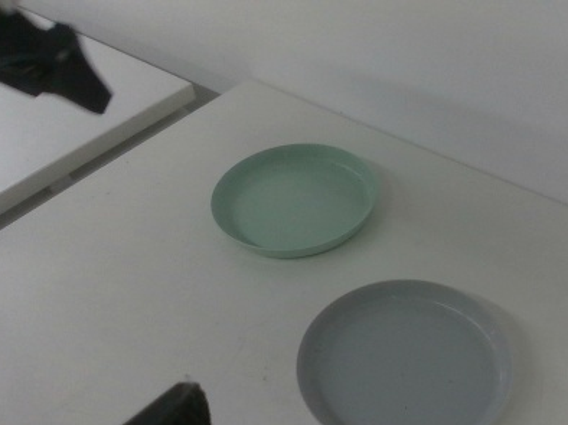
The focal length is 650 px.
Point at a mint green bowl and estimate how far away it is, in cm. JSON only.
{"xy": [296, 195], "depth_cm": 74.2}
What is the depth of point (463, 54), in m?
0.689
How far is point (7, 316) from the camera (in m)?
0.642
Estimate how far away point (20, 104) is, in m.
0.900
